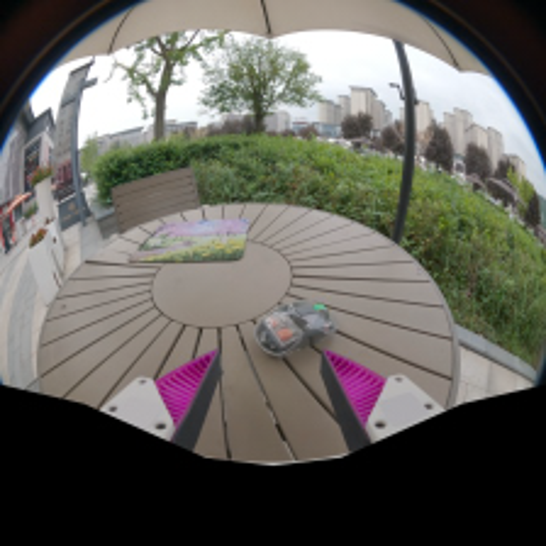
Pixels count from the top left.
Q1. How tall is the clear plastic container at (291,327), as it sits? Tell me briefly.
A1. In this pose, the height of the clear plastic container at (291,327) is 2.3 cm.

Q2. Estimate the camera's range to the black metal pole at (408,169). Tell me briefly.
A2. The depth of the black metal pole at (408,169) is 67.2 cm.

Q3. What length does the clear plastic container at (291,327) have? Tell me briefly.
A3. Physically, the clear plastic container at (291,327) is about 9.4 cm in length.

